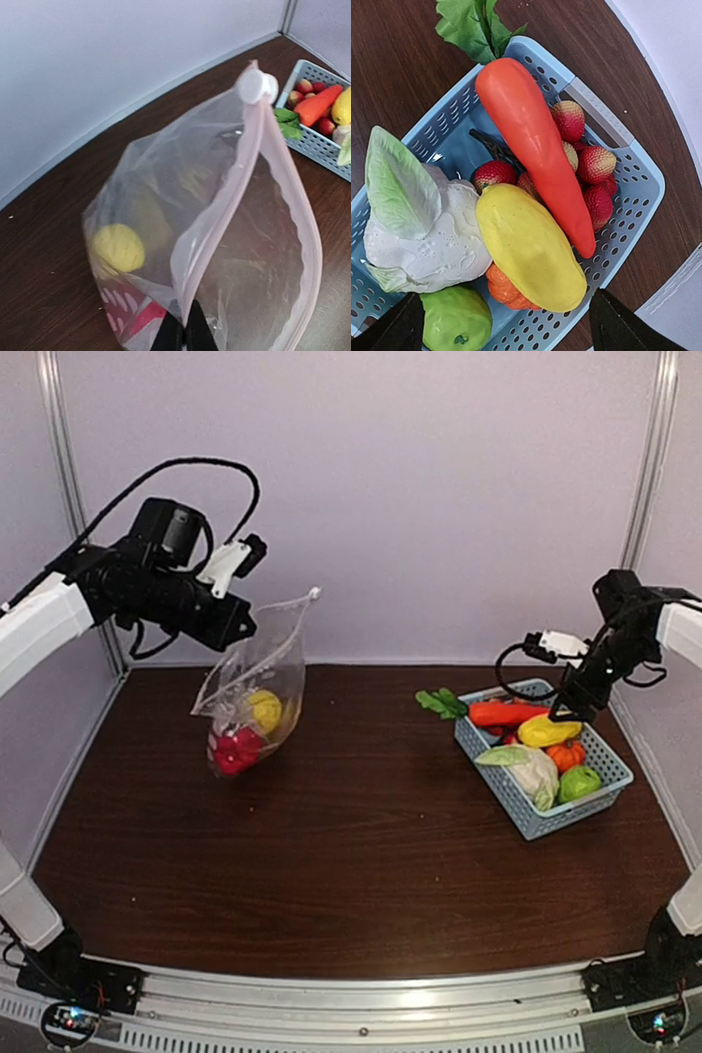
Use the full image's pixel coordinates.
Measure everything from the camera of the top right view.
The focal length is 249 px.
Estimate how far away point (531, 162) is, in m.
0.179
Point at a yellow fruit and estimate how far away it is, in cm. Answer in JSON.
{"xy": [528, 248], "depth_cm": 15.7}
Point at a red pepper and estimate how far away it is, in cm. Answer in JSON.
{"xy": [536, 139], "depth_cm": 17.4}
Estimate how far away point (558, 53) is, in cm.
28.9
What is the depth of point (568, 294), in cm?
15.8
